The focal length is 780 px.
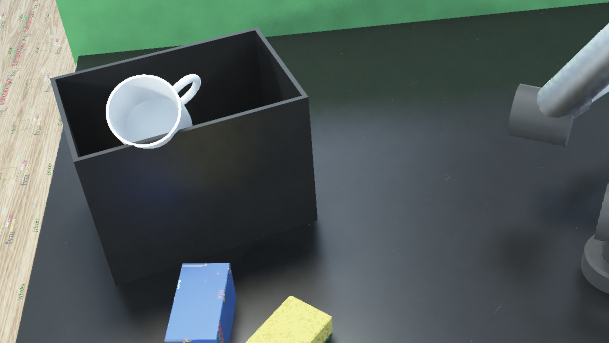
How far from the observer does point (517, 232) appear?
1.102 m

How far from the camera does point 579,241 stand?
108.1 centimetres

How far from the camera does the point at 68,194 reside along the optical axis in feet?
4.042

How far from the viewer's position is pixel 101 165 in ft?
3.126

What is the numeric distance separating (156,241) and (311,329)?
254mm

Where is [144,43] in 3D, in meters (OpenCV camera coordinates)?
(-0.313, -0.251, 1.549)

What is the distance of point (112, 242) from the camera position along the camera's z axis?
1.029 metres

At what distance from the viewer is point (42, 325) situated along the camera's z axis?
1.032m

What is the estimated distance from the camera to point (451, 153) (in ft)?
4.095

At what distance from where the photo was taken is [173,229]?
1.055 m

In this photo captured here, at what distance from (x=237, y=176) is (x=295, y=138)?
9.2 cm

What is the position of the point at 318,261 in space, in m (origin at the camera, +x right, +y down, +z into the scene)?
(0.020, 0.126, 1.086)

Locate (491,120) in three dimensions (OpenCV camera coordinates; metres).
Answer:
(0.317, -0.086, 1.309)

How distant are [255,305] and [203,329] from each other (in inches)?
4.95

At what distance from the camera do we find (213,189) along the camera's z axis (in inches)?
40.96
